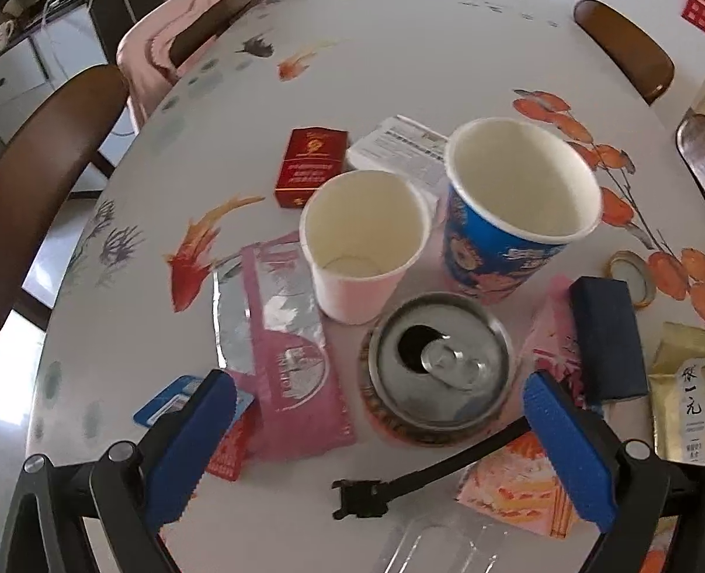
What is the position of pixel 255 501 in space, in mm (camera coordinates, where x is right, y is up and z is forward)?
(-66, -140, 199)

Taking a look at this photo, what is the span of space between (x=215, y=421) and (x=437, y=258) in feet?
0.728

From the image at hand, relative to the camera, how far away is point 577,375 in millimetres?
200

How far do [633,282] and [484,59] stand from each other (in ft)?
1.299

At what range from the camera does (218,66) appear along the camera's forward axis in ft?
1.469

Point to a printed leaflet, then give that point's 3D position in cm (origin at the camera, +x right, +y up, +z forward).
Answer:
[402,146], at (4.0, 11.5, 27.8)

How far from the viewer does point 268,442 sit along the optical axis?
21.4 centimetres

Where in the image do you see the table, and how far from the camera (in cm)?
[437,32], 48.9 cm

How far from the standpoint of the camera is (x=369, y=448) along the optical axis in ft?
0.705

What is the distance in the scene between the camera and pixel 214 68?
445 mm

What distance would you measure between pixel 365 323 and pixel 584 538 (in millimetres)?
235

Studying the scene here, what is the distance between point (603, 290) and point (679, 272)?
0.179m

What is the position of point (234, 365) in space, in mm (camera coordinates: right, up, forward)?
(-84, -55, 240)

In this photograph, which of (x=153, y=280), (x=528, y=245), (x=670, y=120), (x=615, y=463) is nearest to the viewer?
(x=615, y=463)

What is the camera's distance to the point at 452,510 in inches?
7.60

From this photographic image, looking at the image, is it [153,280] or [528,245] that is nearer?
[528,245]

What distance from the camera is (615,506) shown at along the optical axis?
4.9 centimetres

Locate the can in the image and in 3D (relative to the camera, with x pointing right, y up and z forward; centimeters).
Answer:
[440,368], at (3.2, -3.0, 12.5)

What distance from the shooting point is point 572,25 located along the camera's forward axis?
0.591 meters

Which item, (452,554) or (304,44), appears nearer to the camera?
(452,554)
